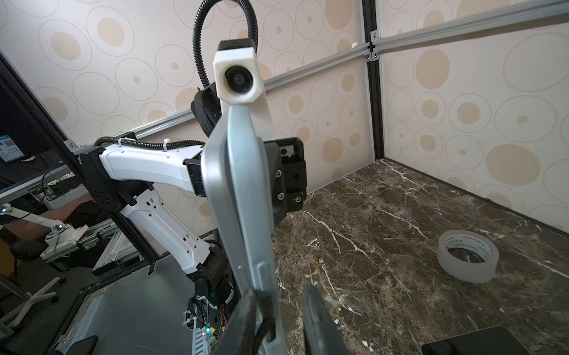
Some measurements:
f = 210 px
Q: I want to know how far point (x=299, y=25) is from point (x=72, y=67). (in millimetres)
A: 648 mm
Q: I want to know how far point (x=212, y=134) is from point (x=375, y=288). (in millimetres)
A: 524 mm
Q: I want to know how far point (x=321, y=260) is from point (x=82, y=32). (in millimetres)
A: 829 mm
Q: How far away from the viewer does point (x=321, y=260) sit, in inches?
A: 22.7 in
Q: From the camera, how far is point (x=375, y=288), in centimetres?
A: 47.8 cm
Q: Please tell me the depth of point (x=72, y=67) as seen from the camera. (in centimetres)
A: 53.2 cm
